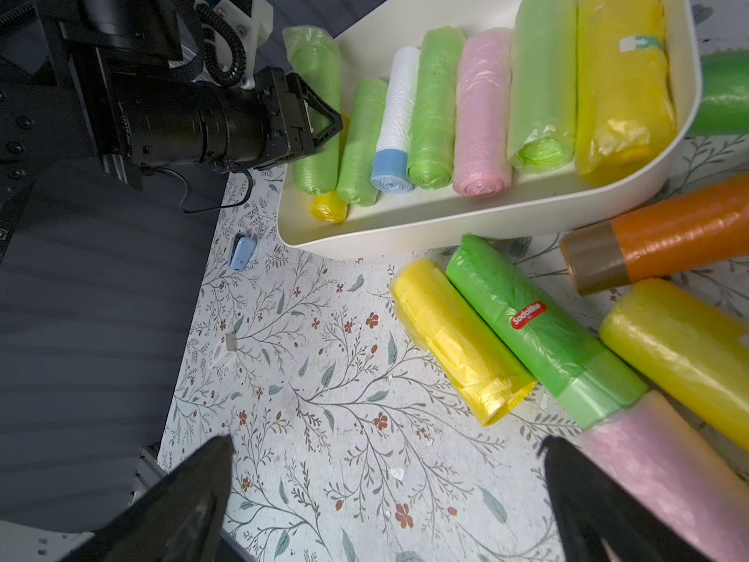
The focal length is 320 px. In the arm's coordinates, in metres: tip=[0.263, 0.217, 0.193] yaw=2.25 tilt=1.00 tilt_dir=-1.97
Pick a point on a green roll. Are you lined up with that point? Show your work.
Green roll: pixel (590, 381)
Where the gripper would land if lowered vertically: (538, 428)
Gap right in the image ~ 0.042 m
Gap up in the image ~ 0.027 m
Image right, in the arm's axes = (cos(yaw), sin(yaw)) = (cos(2.25), sin(2.25)) = (-0.628, 0.778)
Image up, in the arm's axes = (-sin(yaw), cos(yaw)) = (-0.778, -0.628)
Move = gap right * image right + gap up * image up = 0.042 * (-0.628, 0.778) + 0.027 * (-0.778, -0.628) = (-0.047, 0.016) m
New position = tip + move = (0.263, 0.217) + (-0.047, 0.016) = (0.216, 0.233) m
Distance to move = sqrt((-0.047)**2 + 0.016**2) = 0.050 m
Lined up (within 0.02 m)? 0.050 >= 0.02, so no
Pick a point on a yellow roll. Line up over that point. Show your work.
Yellow roll: pixel (490, 377)
Where the gripper would land if lowered vertically: (538, 428)
Gap right in the image ~ -0.016 m
Gap up in the image ~ 0.031 m
Image right, in the arm's axes = (cos(yaw), sin(yaw)) = (cos(2.25), sin(2.25)) = (-0.628, 0.778)
Image up, in the arm's axes = (-sin(yaw), cos(yaw)) = (-0.778, -0.628)
Move = gap right * image right + gap up * image up = -0.016 * (-0.628, 0.778) + 0.031 * (-0.778, -0.628) = (-0.014, -0.032) m
New position = tip + move = (0.263, 0.217) + (-0.014, -0.032) = (0.249, 0.185) m
Distance to move = sqrt((-0.014)**2 + (-0.032)**2) = 0.035 m
Already lined up (within 0.02 m)? 0.035 >= 0.02, so no
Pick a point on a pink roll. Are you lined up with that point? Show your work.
Pink roll: pixel (484, 71)
Where the gripper would land if lowered vertically: (538, 428)
Gap right in the image ~ 0.009 m (measured in the arm's xy plane; from this camera angle, the point appears left of the landing spot)
Gap up in the image ~ 0.270 m
Image right, in the arm's axes = (cos(yaw), sin(yaw)) = (cos(2.25), sin(2.25)) = (-0.628, 0.778)
Image up, in the arm's axes = (-sin(yaw), cos(yaw)) = (-0.778, -0.628)
Move = gap right * image right + gap up * image up = 0.009 * (-0.628, 0.778) + 0.270 * (-0.778, -0.628) = (-0.216, -0.163) m
New position = tip + move = (0.263, 0.217) + (-0.216, -0.163) = (0.047, 0.054) m
Distance to move = sqrt((-0.216)**2 + (-0.163)**2) = 0.271 m
Lined up (within 0.02 m)? 0.271 >= 0.02, so no
